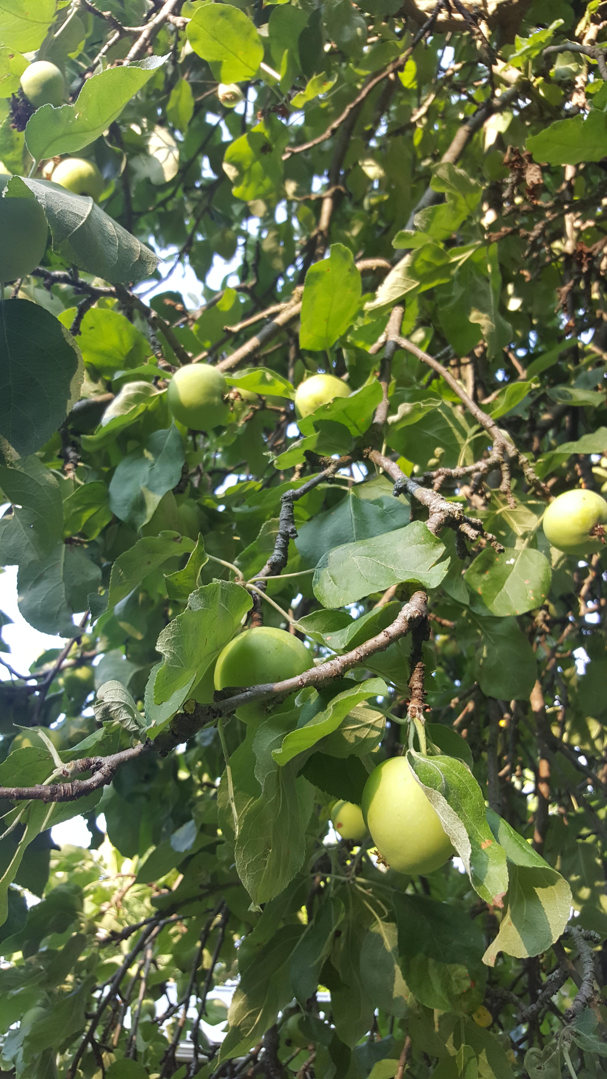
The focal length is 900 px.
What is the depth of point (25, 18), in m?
0.626
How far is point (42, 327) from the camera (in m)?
0.563
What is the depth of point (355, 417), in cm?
59.6
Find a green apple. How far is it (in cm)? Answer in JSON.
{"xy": [403, 820], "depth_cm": 41.7}
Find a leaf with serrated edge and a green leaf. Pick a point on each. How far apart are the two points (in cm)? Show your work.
Leaf with serrated edge: pixel (463, 821), depth ~ 38.6 cm
Green leaf: pixel (271, 819), depth ~ 43.1 cm
Offset in the image plane ~ 8.5 cm
Depth offset = 43.1 - 38.6 = 4.5 cm
Straight-line distance = sqrt(offset in the image plane**2 + depth offset**2) = sqrt(8.5**2 + 4.5**2) = 9.6 cm
